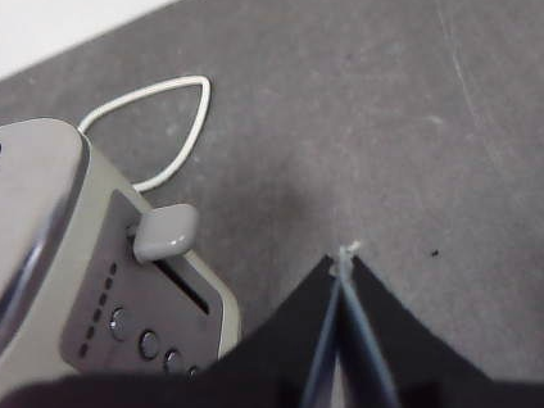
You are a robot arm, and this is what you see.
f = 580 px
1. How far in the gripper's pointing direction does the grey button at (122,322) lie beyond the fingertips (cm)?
10
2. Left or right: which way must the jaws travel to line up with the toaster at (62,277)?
left
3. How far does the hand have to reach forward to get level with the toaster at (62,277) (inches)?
3
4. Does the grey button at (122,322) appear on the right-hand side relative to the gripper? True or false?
False.
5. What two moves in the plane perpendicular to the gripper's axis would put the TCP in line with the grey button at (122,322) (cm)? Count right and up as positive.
[-10, -9]
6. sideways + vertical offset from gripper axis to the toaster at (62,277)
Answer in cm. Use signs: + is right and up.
[-11, -6]
